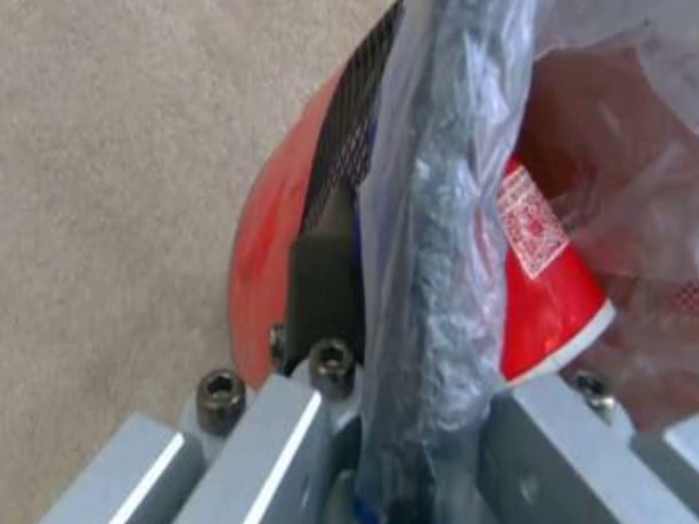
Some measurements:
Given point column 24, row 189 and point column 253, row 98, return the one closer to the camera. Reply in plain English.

Point column 24, row 189 is closer to the camera.

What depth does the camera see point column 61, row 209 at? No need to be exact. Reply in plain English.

Roughly 0.36 m from the viewpoint.

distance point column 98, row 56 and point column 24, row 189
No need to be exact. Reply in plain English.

Roughly 0.09 m.

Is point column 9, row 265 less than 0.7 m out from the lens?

yes

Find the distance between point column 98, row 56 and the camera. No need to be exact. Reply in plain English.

0.38 m from the camera.

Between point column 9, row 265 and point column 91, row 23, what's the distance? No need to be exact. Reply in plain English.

Roughly 0.14 m.

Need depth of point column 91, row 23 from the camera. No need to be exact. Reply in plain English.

Roughly 0.38 m from the viewpoint.

